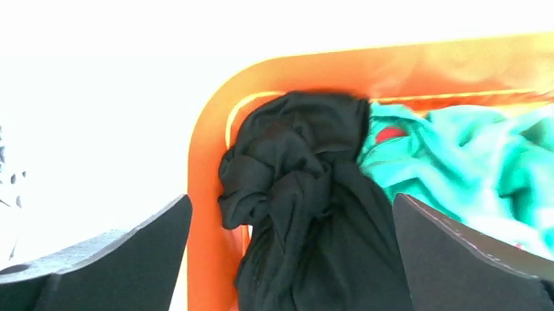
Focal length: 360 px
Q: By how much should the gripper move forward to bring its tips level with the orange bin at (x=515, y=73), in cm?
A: 14.5 cm
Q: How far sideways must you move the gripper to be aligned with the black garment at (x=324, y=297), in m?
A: 0.021 m to the right
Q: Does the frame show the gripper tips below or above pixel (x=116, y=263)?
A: above
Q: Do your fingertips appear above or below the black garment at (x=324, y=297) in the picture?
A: above
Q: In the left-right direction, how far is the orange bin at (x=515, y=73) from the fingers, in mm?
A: 172 mm to the right
